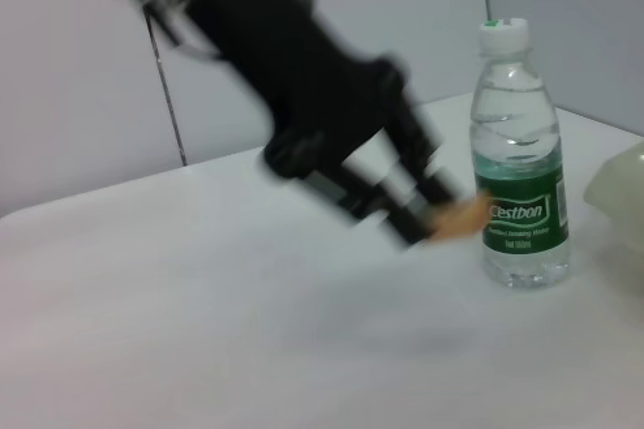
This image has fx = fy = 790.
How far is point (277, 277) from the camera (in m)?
0.606
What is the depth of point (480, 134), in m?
0.515
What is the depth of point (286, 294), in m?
0.579
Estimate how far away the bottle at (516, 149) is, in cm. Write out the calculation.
Physical size: about 18.2 cm
Endpoints: (505, 22), (528, 287)
Size in the image = sqrt((528 - 505)^2 + (287 - 22)^2) = 266 px
Distance = focal length * physical size / size in the image = 790 * 18.2 / 266 = 54.1 cm
